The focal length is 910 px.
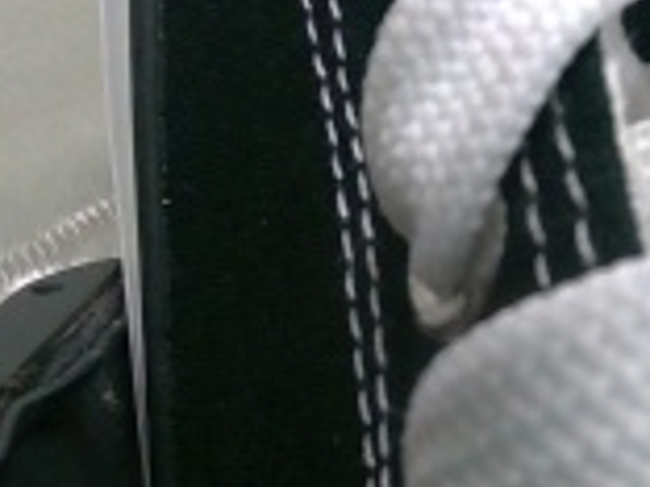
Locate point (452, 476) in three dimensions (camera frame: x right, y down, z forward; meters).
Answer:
(0.008, 0.015, 0.057)

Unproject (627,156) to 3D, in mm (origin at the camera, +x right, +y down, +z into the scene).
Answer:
(20, -6, 58)

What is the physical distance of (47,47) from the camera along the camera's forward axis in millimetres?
404

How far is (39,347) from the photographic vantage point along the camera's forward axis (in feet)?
0.291

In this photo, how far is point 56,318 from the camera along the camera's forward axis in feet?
0.309

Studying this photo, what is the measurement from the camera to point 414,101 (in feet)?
0.205

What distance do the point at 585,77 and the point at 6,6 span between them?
388 millimetres

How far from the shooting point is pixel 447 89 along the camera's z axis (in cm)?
6.2

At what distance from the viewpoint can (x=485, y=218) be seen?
0.202ft

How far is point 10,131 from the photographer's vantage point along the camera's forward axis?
1.265 ft

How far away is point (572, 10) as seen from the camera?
2.30 inches

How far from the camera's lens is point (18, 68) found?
39.8cm

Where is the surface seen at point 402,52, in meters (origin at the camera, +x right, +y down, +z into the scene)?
(0.006, -0.013, 0.063)

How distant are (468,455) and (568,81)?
0.083ft
